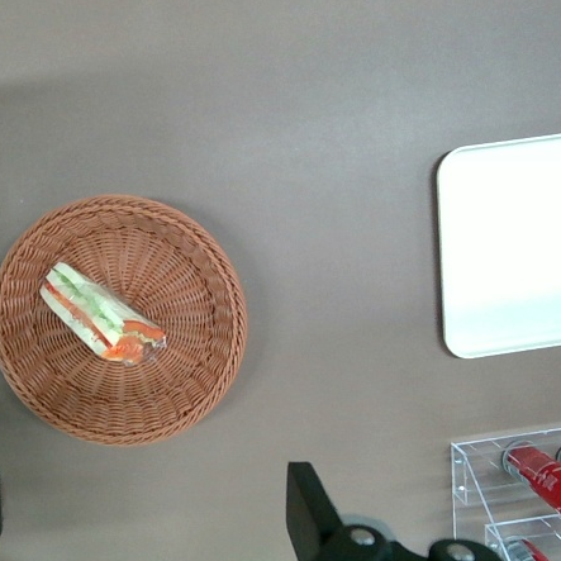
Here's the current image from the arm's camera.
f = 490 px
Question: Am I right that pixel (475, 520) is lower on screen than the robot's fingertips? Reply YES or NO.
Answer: YES.

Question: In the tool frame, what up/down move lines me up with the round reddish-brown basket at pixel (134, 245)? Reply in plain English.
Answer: The TCP, moving up or down in the end effector's frame to center on the round reddish-brown basket at pixel (134, 245), needs to go 5.3 centimeters up.

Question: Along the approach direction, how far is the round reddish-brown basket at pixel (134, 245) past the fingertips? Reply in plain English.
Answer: Along the tool axis, the round reddish-brown basket at pixel (134, 245) sits beyond the tool tip by 43.5 centimeters.

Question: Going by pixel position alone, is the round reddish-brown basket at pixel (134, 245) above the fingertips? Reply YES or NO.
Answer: YES.

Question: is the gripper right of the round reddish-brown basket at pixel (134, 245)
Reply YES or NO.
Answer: YES

